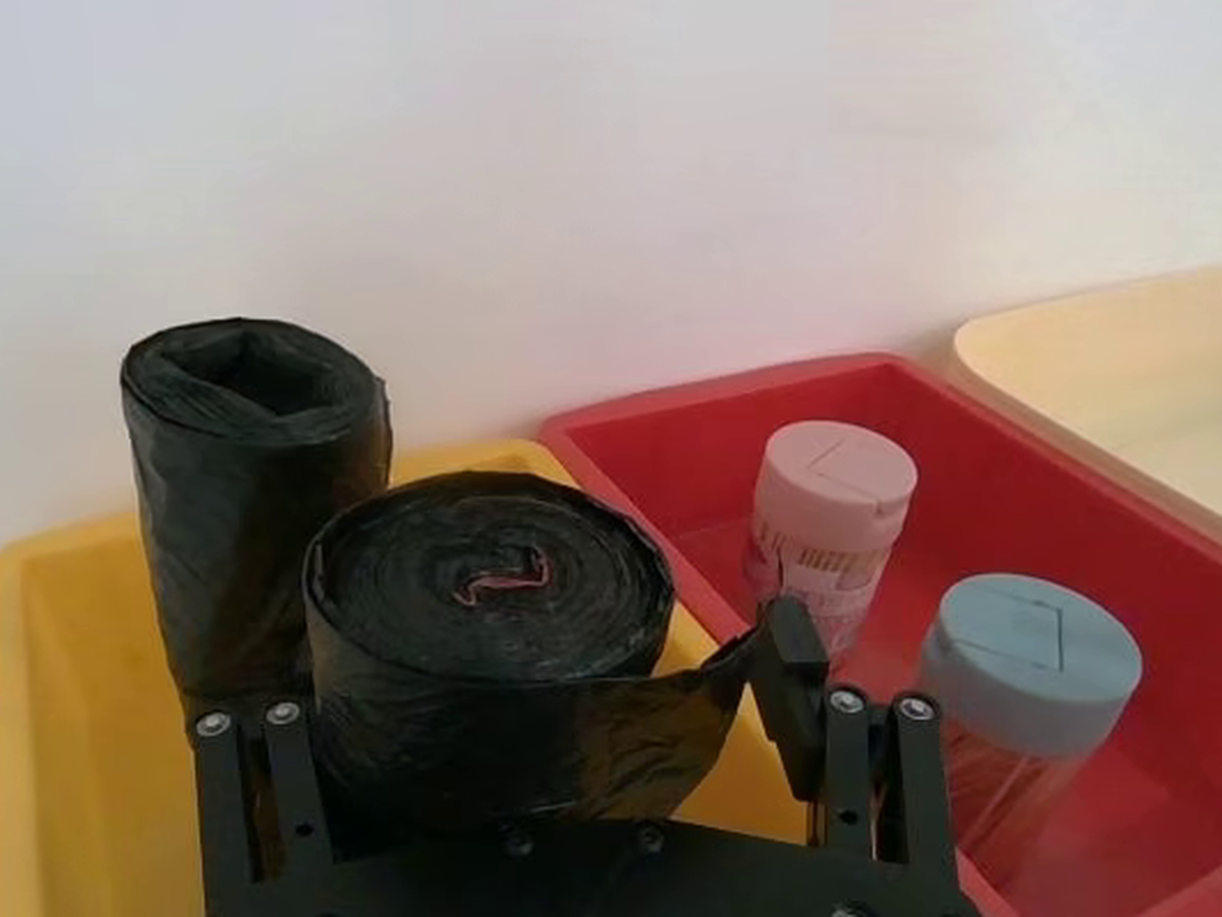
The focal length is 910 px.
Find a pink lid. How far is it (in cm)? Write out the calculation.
Location: (839, 481)
Endpoints: (763, 468), (906, 504)
Span in pixels = sqrt((906 - 763)**2 + (504 - 468)**2) = 147 px
Actual span ~ 4.8 cm
Distance = focal length * actual span / span in pixels = 910 * 4.8 / 147 = 29.7 cm
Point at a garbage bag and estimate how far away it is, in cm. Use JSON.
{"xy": [256, 421], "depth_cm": 15.8}
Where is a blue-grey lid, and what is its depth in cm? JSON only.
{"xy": [1032, 665], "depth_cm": 23.3}
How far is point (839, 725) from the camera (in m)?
0.145
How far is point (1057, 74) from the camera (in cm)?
37.9
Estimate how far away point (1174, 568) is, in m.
0.309
